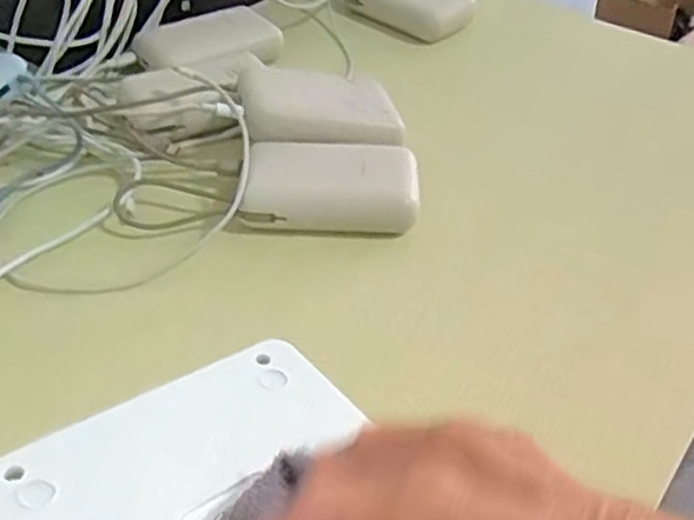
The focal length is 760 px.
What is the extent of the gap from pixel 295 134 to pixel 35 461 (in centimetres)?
26.0

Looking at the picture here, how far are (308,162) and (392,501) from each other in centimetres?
27.3

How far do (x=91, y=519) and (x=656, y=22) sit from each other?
1874 millimetres

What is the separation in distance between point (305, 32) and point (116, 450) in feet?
1.52

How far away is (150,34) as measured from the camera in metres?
0.57

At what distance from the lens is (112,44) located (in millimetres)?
549

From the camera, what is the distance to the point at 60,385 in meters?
0.37

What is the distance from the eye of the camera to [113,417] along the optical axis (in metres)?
0.27

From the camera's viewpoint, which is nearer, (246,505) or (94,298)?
(246,505)

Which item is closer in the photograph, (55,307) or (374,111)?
(55,307)

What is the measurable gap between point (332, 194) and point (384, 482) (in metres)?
0.24

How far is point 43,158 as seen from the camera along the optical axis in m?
0.49

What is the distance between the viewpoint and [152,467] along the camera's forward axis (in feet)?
0.85

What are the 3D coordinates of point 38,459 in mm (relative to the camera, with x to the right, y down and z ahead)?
(-104, 67, 254)

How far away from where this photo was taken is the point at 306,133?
458 millimetres

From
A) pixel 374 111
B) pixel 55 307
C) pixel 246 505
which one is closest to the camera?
pixel 246 505

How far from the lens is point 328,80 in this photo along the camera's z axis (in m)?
0.49

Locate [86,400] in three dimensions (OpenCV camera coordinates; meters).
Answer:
(-0.128, 0.069, 0.372)

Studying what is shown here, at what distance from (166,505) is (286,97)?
0.932ft

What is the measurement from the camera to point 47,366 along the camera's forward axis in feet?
1.21

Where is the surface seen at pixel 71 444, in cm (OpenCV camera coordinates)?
(-9.5, 6.4, 26.1)

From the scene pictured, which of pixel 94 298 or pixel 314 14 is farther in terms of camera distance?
pixel 314 14

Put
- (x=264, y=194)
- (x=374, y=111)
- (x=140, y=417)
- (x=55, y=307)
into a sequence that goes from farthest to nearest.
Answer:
(x=374, y=111)
(x=264, y=194)
(x=55, y=307)
(x=140, y=417)
